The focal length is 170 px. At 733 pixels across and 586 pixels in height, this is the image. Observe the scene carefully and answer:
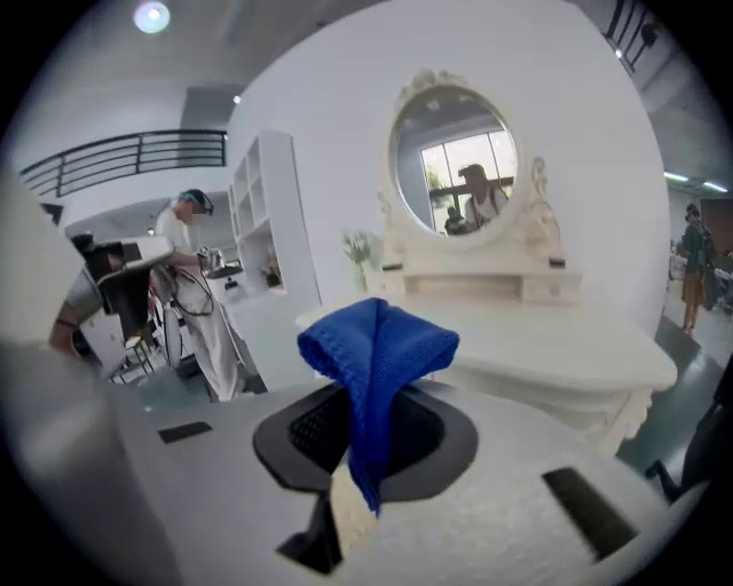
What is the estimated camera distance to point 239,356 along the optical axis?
1367 millimetres

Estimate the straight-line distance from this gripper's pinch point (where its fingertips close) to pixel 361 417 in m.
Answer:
0.034

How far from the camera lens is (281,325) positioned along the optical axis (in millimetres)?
1033

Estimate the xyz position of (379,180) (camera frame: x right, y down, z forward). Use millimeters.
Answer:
(50, -452, 670)

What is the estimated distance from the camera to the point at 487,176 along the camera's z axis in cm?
45.1

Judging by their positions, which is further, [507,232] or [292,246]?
[292,246]

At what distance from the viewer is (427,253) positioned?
2.113 feet

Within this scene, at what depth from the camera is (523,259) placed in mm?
429

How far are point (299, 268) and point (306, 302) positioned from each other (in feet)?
0.814

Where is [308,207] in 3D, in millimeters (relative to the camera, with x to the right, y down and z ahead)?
(-401, -528, 1072)

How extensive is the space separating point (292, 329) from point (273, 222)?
0.716 m

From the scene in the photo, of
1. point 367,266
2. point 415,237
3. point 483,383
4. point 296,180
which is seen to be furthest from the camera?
point 296,180

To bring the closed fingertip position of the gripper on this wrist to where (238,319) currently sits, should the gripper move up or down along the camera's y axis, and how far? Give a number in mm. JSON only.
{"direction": "down", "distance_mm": 141}

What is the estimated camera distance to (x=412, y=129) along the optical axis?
1.731 ft

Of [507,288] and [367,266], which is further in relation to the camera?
[367,266]

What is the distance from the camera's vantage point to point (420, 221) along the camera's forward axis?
2.101ft

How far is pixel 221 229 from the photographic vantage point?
3.218 meters

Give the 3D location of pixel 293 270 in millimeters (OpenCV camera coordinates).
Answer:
(-502, -101, 1107)

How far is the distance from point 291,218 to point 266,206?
0.185 m

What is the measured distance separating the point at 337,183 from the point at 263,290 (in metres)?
1.148

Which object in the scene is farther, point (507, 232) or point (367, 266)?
point (367, 266)

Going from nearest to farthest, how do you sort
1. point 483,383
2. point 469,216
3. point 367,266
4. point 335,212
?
point 483,383 < point 469,216 < point 367,266 < point 335,212

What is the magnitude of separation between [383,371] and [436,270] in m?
0.565

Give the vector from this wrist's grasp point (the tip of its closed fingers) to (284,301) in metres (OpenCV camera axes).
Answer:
(-0.538, 0.051, 0.949)

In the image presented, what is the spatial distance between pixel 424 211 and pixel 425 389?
0.671 metres

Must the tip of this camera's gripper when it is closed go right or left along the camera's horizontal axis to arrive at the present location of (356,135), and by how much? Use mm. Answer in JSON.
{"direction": "left", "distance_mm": 48}

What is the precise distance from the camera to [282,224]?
1.030 metres
